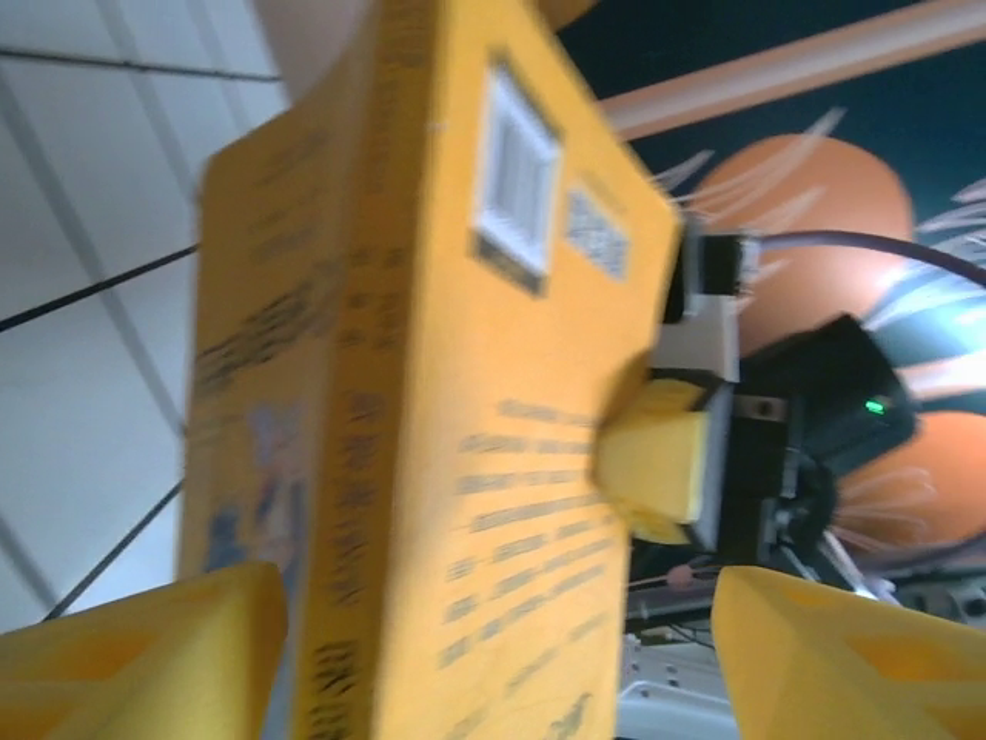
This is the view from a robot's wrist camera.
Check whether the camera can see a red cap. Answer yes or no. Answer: no
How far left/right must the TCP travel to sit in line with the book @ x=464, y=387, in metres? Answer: left: 0.006 meters
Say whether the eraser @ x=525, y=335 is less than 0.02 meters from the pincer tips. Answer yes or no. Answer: can't see any eraser
